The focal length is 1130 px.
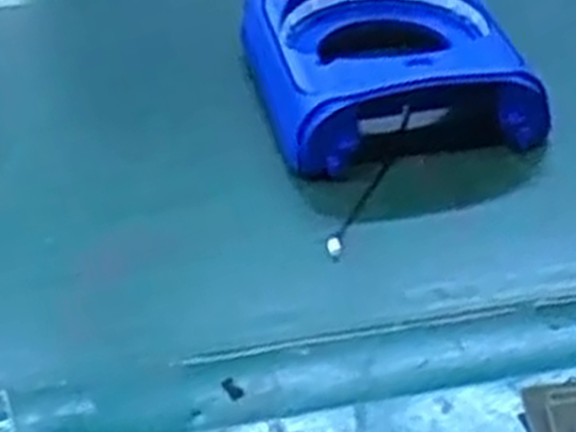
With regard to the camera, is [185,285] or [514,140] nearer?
[185,285]

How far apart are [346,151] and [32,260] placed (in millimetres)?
195

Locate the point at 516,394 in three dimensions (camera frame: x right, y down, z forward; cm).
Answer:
(11.1, 8.6, 53.7)

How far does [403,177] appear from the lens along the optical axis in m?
0.714

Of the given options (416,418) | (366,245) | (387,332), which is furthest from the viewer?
(366,245)

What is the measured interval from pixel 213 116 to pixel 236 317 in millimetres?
259

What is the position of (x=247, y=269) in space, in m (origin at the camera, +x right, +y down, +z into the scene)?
(-0.023, 0.030, 0.634)

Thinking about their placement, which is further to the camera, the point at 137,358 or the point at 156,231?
the point at 156,231

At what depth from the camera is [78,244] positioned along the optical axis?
0.672m

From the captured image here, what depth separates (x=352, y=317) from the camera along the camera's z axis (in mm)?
596

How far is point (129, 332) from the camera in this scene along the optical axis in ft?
1.944

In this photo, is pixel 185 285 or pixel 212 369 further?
pixel 185 285

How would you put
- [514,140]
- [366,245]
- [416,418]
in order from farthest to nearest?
[514,140], [366,245], [416,418]

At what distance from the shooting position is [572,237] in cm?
65.0

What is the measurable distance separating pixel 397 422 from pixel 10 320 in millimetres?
219

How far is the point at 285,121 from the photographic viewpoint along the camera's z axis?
732 millimetres

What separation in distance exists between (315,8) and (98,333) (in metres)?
0.320

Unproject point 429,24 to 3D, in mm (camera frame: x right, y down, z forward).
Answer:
(98, -132, 783)

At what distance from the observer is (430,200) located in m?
0.690

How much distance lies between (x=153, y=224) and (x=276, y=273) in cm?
9.8

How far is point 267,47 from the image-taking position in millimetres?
767

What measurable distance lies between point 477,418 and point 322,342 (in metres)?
0.095

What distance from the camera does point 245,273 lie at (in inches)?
24.83
